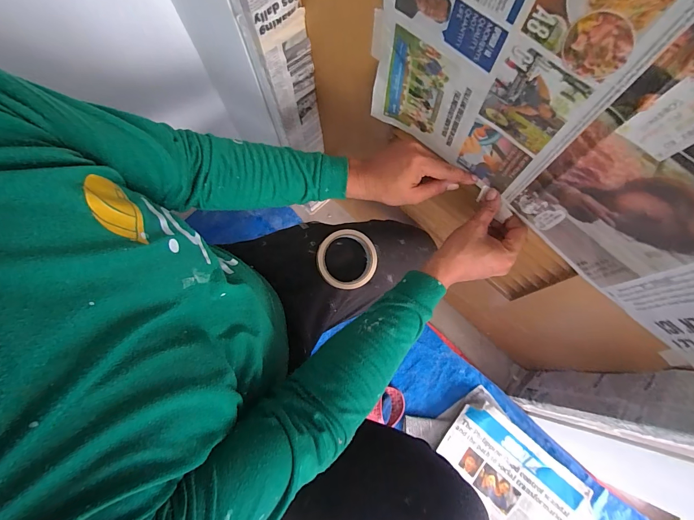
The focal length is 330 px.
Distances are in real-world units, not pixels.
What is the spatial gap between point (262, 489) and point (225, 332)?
6.27 inches

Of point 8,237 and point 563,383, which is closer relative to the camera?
point 8,237

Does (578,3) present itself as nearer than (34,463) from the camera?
No

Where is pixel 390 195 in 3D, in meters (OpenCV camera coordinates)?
(0.060, -0.089, 0.461)

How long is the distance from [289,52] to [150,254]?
0.389m

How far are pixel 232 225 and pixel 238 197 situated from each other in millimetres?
550

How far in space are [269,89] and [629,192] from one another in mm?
499

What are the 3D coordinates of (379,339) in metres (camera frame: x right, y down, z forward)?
(0.039, 0.096, 0.405)

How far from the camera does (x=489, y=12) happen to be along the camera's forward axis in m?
0.283

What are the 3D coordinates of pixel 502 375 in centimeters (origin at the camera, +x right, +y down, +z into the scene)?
(37.9, 28.3, 81.6)

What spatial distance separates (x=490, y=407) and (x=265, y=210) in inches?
30.99

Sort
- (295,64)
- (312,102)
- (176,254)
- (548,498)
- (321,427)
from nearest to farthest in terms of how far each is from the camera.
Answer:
(176,254), (321,427), (295,64), (312,102), (548,498)

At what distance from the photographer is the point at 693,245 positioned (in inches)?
11.48

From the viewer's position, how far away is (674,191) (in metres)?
0.273

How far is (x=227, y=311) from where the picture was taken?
1.258 ft

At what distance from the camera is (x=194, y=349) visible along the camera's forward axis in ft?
0.952

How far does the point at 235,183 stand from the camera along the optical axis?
0.441 metres

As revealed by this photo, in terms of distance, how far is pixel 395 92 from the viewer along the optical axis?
0.442m

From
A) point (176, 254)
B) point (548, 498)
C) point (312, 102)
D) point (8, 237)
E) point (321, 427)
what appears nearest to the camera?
point (8, 237)

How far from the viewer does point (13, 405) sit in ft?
0.559

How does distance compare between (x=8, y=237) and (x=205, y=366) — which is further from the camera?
(x=205, y=366)

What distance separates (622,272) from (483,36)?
295 millimetres

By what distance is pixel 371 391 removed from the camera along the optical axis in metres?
0.388
